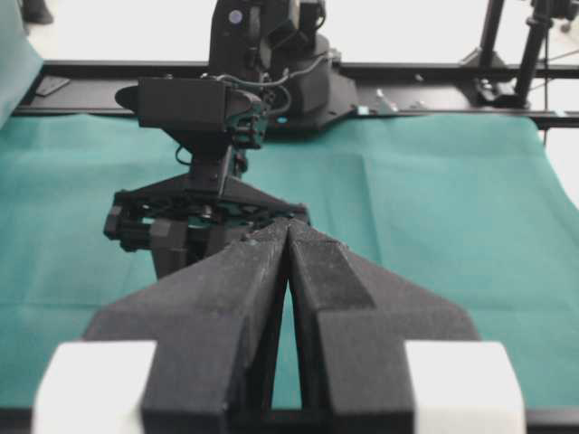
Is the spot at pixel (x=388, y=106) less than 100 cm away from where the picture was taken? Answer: Yep.
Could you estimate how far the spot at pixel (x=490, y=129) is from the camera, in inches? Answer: Roughly 26.3 in.
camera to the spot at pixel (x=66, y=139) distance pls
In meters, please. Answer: Roughly 0.639 m.
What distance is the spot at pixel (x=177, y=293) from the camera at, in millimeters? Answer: Roughly 68 mm.
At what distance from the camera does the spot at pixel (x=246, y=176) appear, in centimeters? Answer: Roughly 60.1 cm.
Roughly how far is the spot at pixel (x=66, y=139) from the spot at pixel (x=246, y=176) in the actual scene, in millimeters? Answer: Roughly 210 mm.
